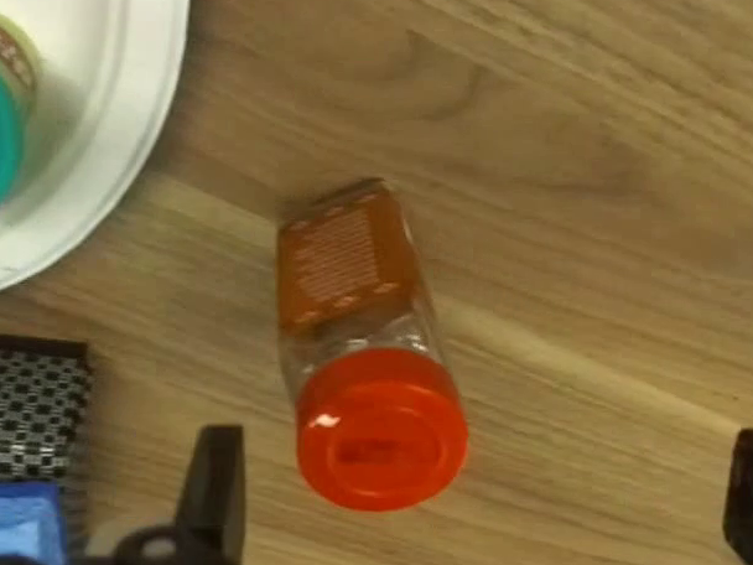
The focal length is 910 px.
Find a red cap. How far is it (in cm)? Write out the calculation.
Location: (382, 429)
Edges: (299, 429), (466, 429)
Span in the image = 466 − 299 = 167 px
Real span ≈ 4.1 cm
Depth = focal length × real span / span in the image = 910 × 4.1 / 167 = 22.3 cm
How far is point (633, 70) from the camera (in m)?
0.284
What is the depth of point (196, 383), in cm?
34.7
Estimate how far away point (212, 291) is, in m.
0.324
